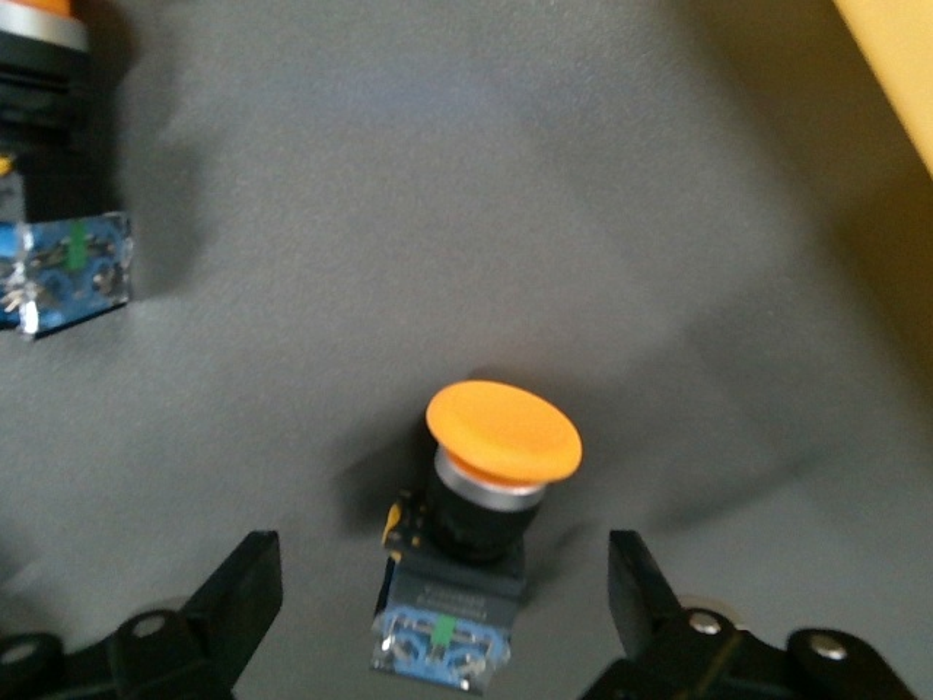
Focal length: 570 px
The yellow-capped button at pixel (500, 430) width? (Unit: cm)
Approximately 3.7 cm.
